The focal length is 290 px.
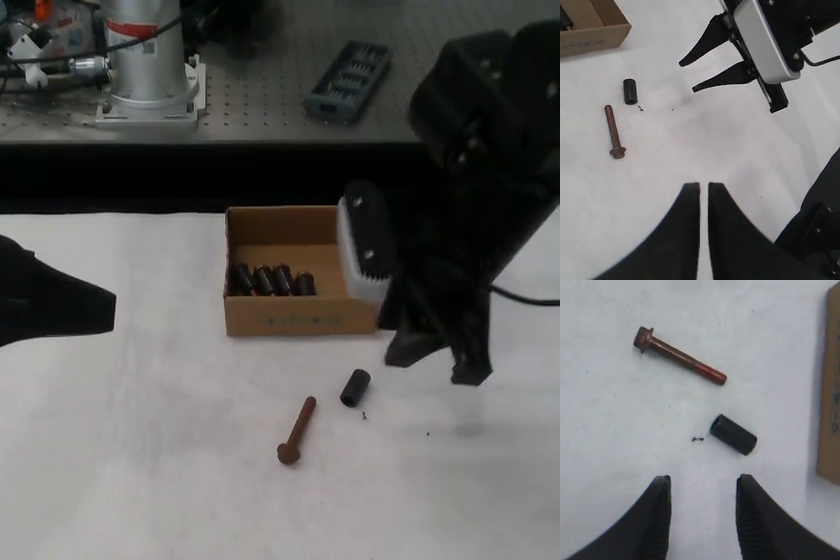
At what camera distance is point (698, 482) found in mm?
227

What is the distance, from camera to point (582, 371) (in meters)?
0.21

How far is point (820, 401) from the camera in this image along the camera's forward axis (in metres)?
0.23

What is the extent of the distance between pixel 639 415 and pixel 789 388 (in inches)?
4.75

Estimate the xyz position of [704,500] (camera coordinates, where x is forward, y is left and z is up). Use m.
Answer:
(0.229, -0.004, -0.063)

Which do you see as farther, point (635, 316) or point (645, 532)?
point (635, 316)

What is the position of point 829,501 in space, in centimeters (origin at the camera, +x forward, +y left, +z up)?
(24.4, -10.9, -6.8)

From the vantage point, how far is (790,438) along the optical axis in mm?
234

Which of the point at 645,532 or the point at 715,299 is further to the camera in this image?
the point at 715,299

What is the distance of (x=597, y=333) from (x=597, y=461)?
9.3 centimetres

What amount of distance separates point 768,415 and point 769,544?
16.6 centimetres

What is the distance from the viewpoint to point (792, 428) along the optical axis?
23.3cm

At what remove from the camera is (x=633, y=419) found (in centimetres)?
21.6

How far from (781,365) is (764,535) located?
17.4cm

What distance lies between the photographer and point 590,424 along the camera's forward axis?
21.2cm

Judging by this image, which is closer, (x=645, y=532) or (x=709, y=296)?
(x=645, y=532)

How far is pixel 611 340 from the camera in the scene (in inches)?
8.20

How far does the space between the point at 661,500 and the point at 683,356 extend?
0.14m

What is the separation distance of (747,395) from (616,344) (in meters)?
0.11

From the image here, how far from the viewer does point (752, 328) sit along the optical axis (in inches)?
8.68

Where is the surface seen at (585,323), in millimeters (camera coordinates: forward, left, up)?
(205, 82, 69)
